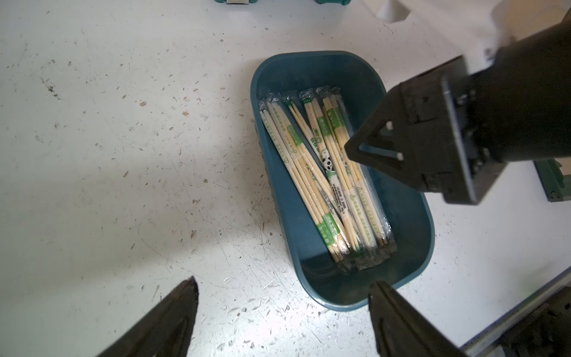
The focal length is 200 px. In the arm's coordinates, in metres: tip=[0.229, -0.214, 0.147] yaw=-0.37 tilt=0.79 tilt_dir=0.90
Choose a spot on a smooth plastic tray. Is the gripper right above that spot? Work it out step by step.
Smooth plastic tray: at (304, 70)
Spot straight below the gripper: (250, 260)
Gap right in the picture ≈ 0.050 m
Gap up in the picture ≈ 0.203 m
Picture right, in the arm's axes = (cos(yaw), sin(yaw)) = (cos(-0.37), sin(-0.37)) = (0.932, -0.362)
Picture up, in the arm's axes = (-sin(yaw), cos(yaw)) = (0.362, 0.932)
Move = gap right · picture right + gap up · picture up = 0.050 · (0.932, -0.362) + 0.203 · (0.362, 0.932) = (0.120, 0.171) m
Target = tip + move = (0.229, -0.214) + (0.120, 0.171) = (0.349, -0.043) m
Distance to move = √(0.120² + 0.171²) = 0.209 m
Lined up (within 0.02 m)? 0.209 ≥ 0.02, so no
